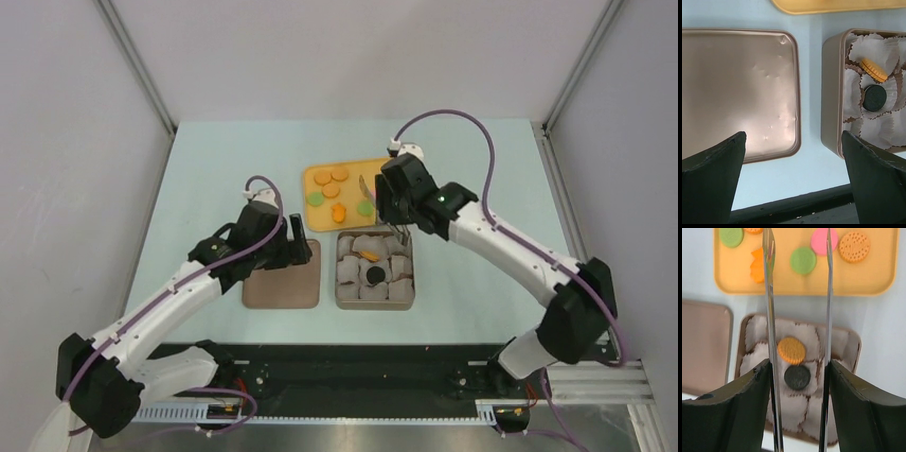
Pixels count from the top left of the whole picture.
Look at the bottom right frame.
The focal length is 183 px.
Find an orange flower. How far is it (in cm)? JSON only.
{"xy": [757, 268], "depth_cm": 30.4}
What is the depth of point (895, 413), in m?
0.045
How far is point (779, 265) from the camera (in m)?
0.313
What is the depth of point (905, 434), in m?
0.043
